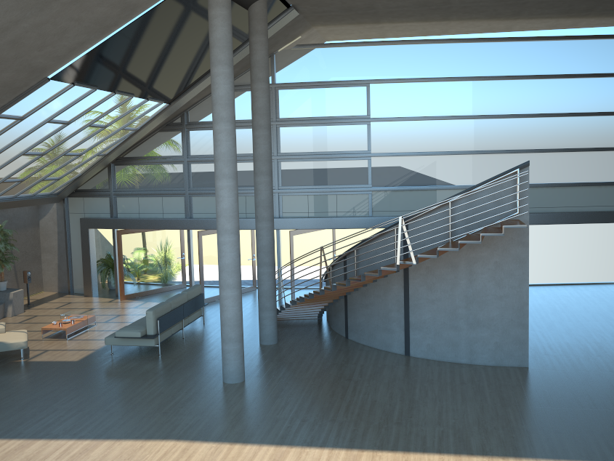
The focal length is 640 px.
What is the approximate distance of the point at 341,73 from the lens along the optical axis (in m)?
16.4

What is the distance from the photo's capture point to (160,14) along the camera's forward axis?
1094cm

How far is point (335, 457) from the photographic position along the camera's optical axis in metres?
8.16

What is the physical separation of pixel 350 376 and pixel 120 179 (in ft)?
33.3

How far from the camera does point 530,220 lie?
53.2 feet

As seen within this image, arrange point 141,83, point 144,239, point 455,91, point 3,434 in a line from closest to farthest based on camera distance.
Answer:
point 3,434, point 141,83, point 455,91, point 144,239

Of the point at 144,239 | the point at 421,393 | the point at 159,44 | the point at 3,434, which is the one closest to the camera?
the point at 3,434

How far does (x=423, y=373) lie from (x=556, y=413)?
99.0 inches

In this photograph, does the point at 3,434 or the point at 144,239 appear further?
the point at 144,239

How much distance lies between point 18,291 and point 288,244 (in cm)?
1433

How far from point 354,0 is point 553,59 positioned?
5810 mm

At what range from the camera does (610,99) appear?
636 inches

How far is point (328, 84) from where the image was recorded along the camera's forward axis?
16432 millimetres

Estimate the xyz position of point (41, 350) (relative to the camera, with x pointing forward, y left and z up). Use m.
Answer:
(13.42, 5.42, -2.46)

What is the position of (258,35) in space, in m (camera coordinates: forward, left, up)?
(12.64, 0.96, 3.82)

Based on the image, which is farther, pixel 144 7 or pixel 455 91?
pixel 455 91

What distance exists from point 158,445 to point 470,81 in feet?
38.5

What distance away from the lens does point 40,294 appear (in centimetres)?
1939

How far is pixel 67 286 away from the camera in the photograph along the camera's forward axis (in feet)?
63.9

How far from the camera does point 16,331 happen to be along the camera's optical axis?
1341cm

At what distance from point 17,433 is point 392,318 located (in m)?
6.61

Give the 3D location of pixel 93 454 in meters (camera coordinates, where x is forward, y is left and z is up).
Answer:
(8.49, 2.76, -2.90)

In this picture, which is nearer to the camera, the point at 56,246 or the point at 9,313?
the point at 9,313
